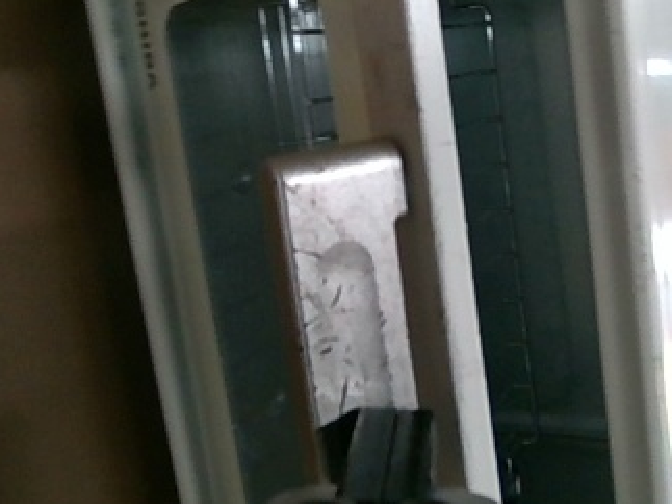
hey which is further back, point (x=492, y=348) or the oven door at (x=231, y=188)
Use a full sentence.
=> Ranking point (x=492, y=348) and the oven door at (x=231, y=188) by depth, the farther comes out as point (x=492, y=348).
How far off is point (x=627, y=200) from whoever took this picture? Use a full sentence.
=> The estimated depth of point (x=627, y=200) from the camera is 201 mm.
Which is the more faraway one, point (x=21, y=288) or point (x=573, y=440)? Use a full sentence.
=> Comparing point (x=21, y=288) with point (x=573, y=440), the object at greater depth is point (x=573, y=440).
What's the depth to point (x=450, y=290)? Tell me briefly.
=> The range from the camera to point (x=450, y=290) is 163 mm.
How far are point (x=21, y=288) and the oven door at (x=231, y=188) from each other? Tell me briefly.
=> Point (x=21, y=288) and the oven door at (x=231, y=188) are 77 mm apart.
